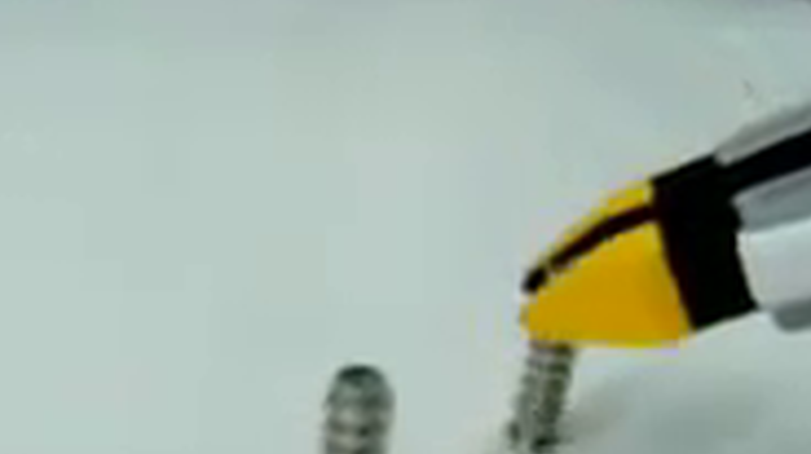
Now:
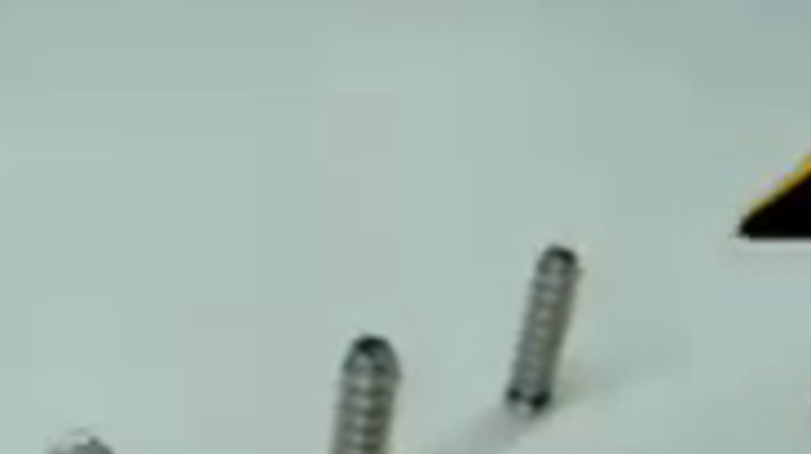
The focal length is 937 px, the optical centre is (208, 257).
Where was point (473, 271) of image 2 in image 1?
[466, 307]
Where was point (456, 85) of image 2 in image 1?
[440, 124]
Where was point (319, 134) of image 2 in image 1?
[297, 172]
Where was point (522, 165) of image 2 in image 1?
[513, 201]
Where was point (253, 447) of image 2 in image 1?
out of view
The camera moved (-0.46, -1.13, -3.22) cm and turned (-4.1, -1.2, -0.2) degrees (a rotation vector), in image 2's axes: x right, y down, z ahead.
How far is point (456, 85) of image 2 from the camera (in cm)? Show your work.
Same point in image 1: (440, 124)
Lens distortion: too large to triangulate
Depth: about 59.4 cm
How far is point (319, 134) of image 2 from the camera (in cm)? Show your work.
Same point in image 1: (297, 172)
Lens distortion: small
Corrected for the turn = (297, 172) rotated by (4.1, 1.2, 0.2) degrees = (318, 104)
Shift in y = 104 - 134 = -30 px
Pixels from centre = 104 - 257 = -153 px
Depth = (focal length * move down - pixels from centre * move ahead) / shift = (937 * (-1.13) - (-153) * (-3.22)) / (-30) = (-1058.81 - 492.66) / (-30) = -1551.47 / (-30) = 51.7 cm
